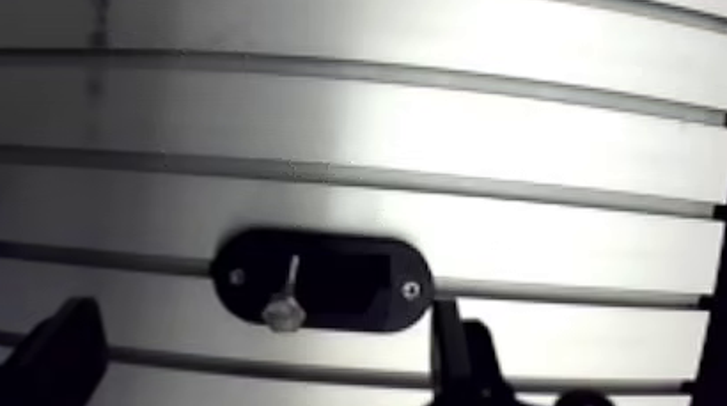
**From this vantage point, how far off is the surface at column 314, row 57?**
31.2 cm

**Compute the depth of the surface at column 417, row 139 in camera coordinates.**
31.8 cm

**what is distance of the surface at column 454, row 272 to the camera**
32.5 cm

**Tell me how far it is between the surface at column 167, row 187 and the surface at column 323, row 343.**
10.7 cm

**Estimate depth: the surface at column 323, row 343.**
32.9 cm

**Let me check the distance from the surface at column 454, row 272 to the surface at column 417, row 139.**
6.6 cm

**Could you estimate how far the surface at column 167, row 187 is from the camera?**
31.8 cm

